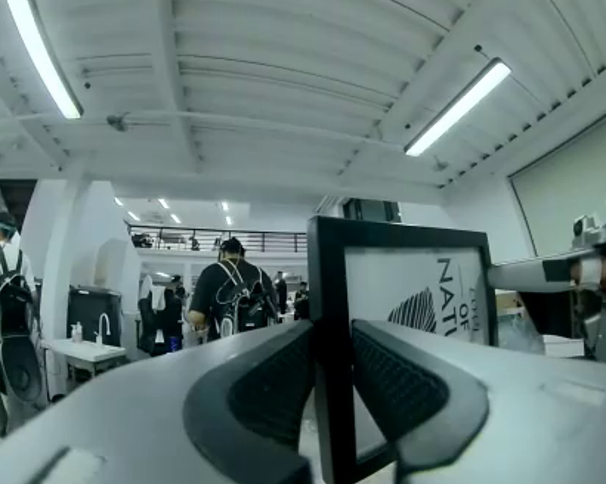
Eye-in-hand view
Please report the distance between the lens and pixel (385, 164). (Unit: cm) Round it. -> 271 cm
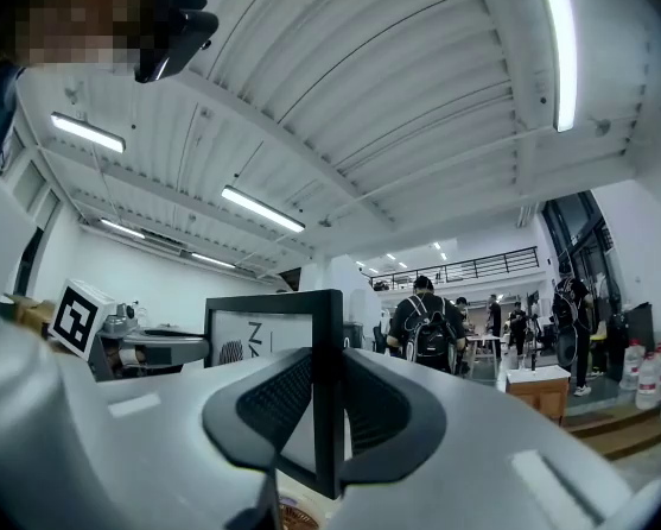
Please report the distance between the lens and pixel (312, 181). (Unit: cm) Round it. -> 204 cm
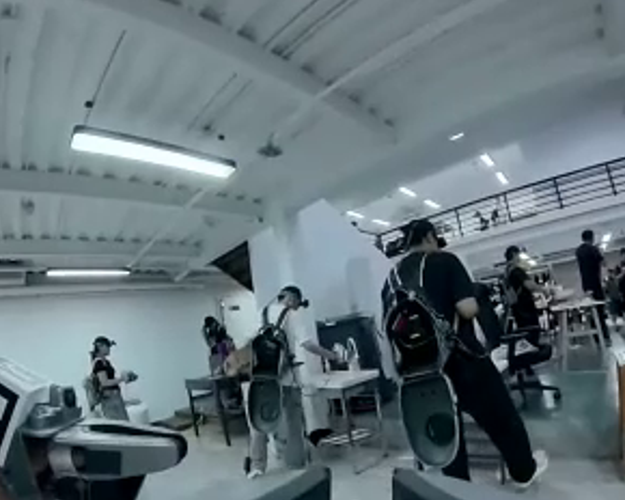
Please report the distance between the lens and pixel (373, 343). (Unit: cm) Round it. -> 339 cm
